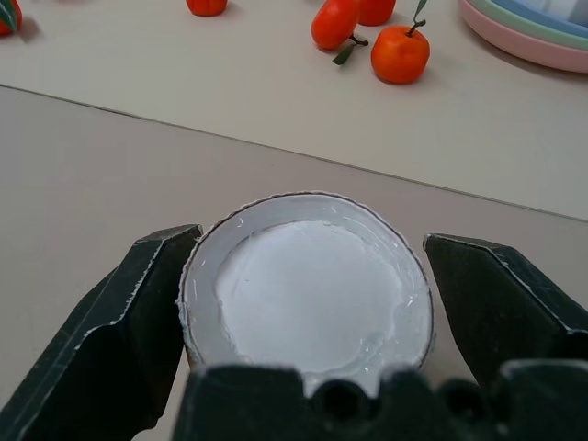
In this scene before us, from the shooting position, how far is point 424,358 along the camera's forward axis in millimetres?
69

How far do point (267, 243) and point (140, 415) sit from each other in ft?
0.14

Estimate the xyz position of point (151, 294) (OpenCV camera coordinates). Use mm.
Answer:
(-25, 13, 65)

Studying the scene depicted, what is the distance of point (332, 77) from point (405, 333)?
288mm

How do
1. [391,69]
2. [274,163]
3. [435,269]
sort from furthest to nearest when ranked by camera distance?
[391,69], [274,163], [435,269]

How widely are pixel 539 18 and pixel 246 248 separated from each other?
38.3cm

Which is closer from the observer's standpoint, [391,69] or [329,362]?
[329,362]

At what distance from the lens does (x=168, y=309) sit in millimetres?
74

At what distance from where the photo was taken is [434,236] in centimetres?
10.1

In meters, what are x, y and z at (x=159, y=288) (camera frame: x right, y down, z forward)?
(-0.025, 0.013, 0.070)

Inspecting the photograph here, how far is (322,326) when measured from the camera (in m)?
0.07

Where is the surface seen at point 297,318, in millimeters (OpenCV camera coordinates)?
(2, 20, 76)

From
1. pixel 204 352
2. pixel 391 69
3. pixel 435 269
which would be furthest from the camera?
pixel 391 69

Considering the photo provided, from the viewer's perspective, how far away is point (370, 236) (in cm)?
8.5

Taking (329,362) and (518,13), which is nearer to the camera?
(329,362)

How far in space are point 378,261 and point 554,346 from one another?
0.04m

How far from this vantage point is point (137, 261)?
2.75 inches

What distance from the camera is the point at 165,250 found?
77 millimetres

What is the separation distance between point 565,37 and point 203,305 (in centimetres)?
37.5

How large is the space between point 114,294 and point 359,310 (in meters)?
0.05

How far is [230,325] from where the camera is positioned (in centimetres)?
7.3

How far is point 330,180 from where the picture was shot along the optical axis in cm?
23.8

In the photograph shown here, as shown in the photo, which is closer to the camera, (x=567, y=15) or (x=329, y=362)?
(x=329, y=362)
